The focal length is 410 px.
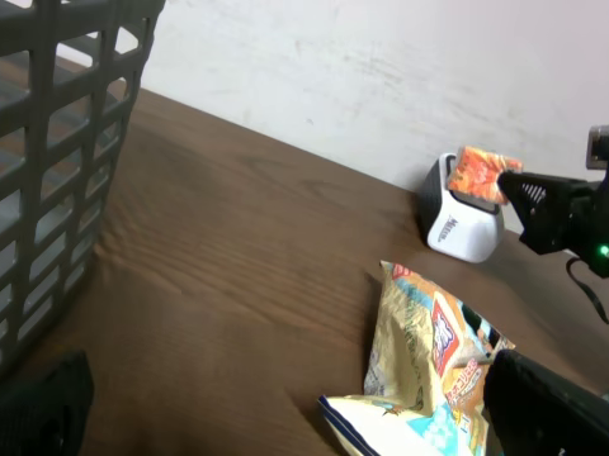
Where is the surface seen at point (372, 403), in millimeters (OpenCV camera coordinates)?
(36, 93, 220)

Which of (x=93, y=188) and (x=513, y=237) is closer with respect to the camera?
(x=93, y=188)

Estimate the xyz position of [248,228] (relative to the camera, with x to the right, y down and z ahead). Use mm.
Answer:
(-58, 1, 418)

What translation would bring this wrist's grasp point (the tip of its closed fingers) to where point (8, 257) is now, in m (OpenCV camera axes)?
(-0.119, -0.022, 0.070)

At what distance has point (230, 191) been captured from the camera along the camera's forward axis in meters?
0.46

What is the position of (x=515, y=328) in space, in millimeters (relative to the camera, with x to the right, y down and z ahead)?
(229, 109, 455)

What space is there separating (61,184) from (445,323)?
264 millimetres

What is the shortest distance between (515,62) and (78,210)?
1.826 feet

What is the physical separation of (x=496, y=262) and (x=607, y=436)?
54.6 centimetres

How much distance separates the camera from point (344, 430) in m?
0.21

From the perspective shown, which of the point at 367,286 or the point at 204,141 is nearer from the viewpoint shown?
the point at 367,286

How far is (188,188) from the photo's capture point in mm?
436

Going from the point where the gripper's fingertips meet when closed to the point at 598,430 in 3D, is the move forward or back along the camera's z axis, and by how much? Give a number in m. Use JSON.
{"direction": "back", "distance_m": 0.030}

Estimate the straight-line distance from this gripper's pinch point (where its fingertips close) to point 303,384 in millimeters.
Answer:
217

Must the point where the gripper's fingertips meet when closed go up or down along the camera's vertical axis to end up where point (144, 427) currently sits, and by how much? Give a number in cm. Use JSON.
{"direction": "down", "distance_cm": 8.1}

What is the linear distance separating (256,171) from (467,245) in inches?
10.86

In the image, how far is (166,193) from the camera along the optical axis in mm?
414

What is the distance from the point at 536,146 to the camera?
1.966ft

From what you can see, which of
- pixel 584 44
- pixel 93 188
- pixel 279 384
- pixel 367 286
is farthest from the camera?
pixel 584 44

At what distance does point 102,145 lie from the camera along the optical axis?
0.20m

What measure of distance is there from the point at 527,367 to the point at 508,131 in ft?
1.92

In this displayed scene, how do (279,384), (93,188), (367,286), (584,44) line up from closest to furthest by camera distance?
1. (93,188)
2. (279,384)
3. (367,286)
4. (584,44)

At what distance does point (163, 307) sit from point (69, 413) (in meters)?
0.23

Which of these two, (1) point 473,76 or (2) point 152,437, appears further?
(1) point 473,76

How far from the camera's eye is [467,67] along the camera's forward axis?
1.807ft

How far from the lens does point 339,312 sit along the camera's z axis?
1.217ft

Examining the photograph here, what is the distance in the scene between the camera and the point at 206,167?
480 millimetres
